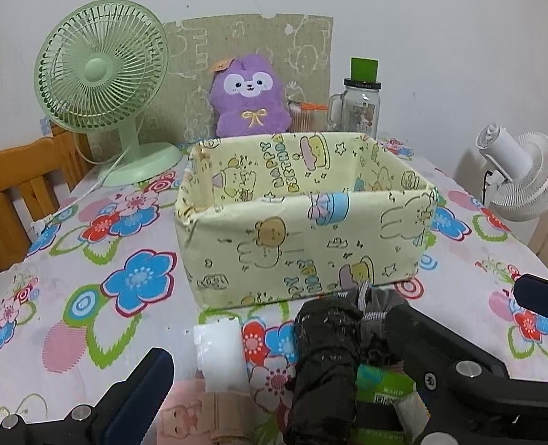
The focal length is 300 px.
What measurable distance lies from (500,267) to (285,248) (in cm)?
26.6

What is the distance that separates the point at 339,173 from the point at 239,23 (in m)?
0.431

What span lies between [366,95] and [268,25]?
0.849 ft

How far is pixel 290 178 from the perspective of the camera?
0.336m

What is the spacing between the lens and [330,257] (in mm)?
215

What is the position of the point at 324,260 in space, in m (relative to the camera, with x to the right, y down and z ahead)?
(0.038, 0.028, 0.215)

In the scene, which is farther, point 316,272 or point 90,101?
point 90,101

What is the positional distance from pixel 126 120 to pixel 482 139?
810 mm

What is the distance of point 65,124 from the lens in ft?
1.186

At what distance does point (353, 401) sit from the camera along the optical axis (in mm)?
127

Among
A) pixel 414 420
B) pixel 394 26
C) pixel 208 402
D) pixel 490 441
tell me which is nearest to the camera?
pixel 490 441

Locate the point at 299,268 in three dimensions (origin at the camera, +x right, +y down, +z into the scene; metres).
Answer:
(0.019, 0.034, 0.216)

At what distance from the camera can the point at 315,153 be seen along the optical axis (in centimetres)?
32.6

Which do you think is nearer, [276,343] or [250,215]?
[250,215]

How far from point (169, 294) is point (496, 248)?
1.262ft

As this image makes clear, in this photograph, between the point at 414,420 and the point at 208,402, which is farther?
the point at 208,402

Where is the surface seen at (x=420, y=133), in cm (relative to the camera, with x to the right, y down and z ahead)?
(39.1, -25.8, 70.9)

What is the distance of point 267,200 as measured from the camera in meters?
0.185

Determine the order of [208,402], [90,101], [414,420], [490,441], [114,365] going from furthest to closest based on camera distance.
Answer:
[90,101] > [114,365] > [208,402] > [414,420] > [490,441]

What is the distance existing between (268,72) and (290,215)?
1.488 feet

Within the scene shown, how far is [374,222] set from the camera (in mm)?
202

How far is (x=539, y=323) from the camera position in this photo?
19.5cm

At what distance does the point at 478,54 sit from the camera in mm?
584
